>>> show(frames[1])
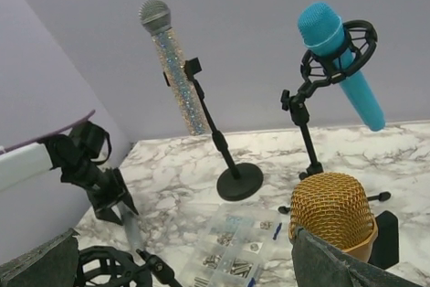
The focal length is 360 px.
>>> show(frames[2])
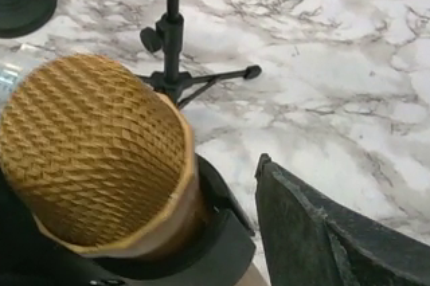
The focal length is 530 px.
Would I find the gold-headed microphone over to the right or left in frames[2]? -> left
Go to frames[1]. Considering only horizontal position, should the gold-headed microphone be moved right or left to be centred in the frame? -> left
